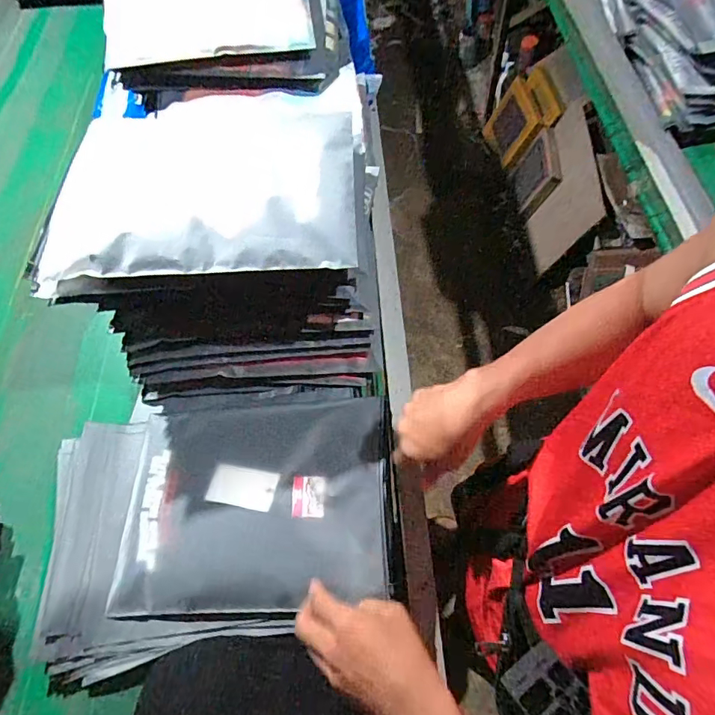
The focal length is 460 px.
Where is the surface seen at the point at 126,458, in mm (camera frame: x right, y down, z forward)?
(-316, 139, 631)

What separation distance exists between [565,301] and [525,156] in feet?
2.21

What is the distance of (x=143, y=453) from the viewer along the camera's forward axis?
63.4 cm

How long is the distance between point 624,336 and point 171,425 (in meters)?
0.57

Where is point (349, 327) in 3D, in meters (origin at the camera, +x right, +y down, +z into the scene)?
(-0.011, -0.040, 0.621)

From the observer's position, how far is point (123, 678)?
0.53 meters

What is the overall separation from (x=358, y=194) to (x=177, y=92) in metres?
0.40

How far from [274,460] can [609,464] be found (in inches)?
15.37

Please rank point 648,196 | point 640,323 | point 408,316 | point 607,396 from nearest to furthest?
point 607,396, point 640,323, point 648,196, point 408,316

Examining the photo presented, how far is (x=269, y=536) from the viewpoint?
21.70 inches

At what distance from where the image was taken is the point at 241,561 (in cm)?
54.8

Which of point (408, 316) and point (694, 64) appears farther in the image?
point (408, 316)

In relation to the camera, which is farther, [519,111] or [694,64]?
[519,111]

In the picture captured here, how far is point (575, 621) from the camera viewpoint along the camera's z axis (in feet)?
1.24

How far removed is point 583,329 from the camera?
45.9 cm

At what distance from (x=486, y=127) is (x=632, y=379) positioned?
2.13 m

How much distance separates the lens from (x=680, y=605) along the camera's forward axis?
255 mm

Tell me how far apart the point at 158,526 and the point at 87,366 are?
0.965ft

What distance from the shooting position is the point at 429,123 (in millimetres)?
2149

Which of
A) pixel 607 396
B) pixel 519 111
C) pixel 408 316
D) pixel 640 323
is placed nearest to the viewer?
pixel 607 396

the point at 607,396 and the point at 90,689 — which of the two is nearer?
the point at 607,396

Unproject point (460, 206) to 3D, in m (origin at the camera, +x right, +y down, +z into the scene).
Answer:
(0.473, -0.697, 2.116)

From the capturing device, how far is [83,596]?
55.3cm
